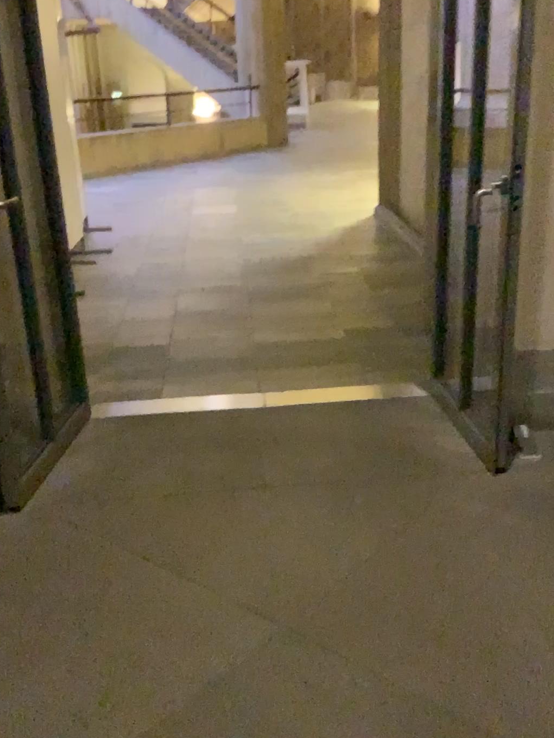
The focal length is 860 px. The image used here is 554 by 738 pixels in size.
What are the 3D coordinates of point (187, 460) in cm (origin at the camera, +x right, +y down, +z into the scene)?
(-34, 35, 332)

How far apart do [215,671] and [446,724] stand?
23.2 inches

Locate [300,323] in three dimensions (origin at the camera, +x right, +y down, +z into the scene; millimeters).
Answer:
(133, -255, 4819)

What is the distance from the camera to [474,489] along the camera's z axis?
302 cm

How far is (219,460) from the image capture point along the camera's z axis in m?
3.31

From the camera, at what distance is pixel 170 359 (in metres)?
4.37

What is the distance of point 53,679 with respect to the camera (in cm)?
220

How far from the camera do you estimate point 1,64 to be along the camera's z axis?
9.97ft

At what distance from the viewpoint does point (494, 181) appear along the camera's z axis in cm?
314

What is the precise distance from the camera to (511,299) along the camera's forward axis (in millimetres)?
3293

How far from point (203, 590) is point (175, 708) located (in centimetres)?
48

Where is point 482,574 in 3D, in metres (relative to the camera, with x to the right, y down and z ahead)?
(0.61, 0.61, 2.53)

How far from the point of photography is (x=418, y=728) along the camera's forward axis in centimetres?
198

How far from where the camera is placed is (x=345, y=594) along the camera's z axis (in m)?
2.48

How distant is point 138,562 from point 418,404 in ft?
5.04

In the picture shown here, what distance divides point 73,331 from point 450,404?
7.11 feet

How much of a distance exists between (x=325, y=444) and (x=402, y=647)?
1.24 metres
